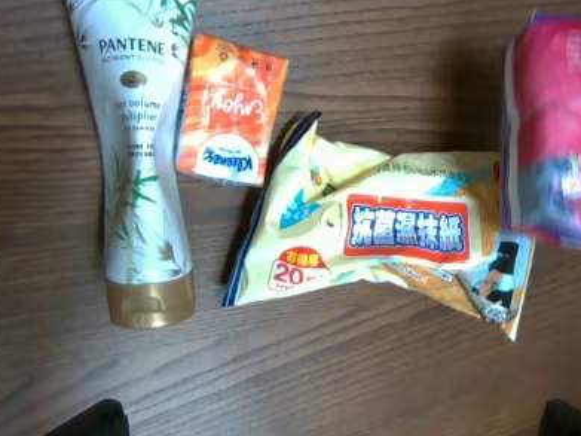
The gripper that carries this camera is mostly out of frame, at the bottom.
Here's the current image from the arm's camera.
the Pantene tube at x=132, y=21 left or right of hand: left
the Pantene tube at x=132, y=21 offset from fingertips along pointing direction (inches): 7.2
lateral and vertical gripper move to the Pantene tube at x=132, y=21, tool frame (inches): 3.6 left / 2.8 up
